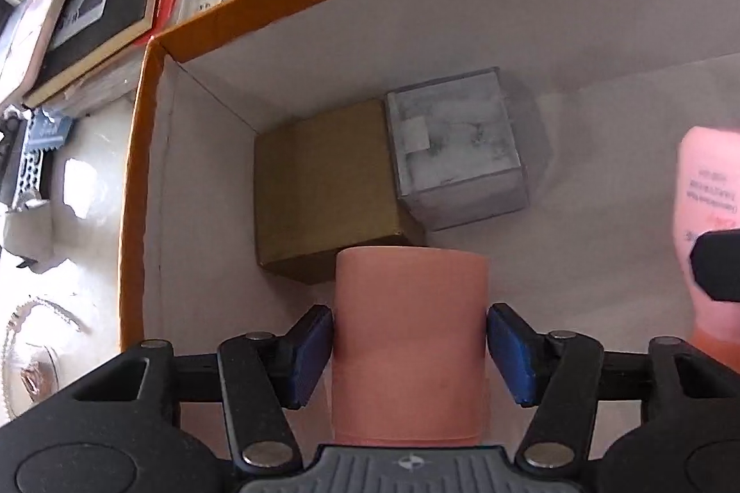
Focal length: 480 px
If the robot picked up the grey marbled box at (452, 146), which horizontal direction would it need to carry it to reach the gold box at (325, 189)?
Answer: Left
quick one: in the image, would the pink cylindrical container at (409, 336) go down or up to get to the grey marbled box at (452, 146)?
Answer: Up
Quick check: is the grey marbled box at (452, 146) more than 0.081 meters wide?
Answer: No
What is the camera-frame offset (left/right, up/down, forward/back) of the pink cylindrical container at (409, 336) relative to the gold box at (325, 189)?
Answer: Right: 0.031 meters, down: 0.043 meters, back: 0.045 meters
